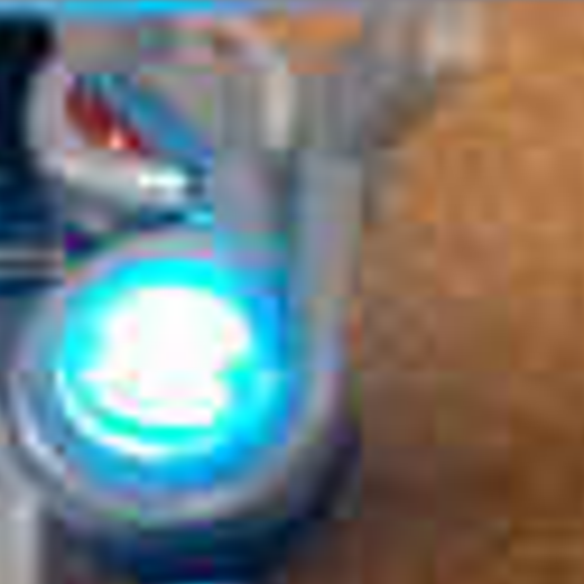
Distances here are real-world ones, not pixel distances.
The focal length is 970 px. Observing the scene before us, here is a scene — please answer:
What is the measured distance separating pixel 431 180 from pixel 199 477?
0.120 m

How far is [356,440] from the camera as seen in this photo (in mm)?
215

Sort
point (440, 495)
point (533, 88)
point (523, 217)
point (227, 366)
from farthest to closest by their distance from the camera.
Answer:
point (533, 88), point (523, 217), point (440, 495), point (227, 366)

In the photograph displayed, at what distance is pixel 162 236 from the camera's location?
0.691 ft

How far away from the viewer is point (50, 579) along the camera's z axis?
20.9 centimetres

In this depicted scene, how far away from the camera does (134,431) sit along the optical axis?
0.606 feet

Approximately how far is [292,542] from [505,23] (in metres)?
0.180

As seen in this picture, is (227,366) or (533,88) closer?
(227,366)

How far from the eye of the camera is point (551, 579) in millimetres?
201

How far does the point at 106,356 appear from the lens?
0.619ft

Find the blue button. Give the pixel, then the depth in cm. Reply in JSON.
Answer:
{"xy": [171, 375], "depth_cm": 18.6}

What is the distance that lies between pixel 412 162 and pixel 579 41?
0.229ft

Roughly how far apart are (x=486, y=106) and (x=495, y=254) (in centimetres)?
5.4

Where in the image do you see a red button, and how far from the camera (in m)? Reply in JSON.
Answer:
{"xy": [97, 125], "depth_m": 0.233}

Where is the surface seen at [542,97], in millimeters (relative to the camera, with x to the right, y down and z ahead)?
(72, -56, 282)

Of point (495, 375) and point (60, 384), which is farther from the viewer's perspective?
point (495, 375)

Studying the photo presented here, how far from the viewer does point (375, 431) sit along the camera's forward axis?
223mm

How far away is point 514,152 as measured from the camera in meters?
0.271

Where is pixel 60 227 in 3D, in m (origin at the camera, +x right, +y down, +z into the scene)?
(-0.061, -0.017, 0.260)
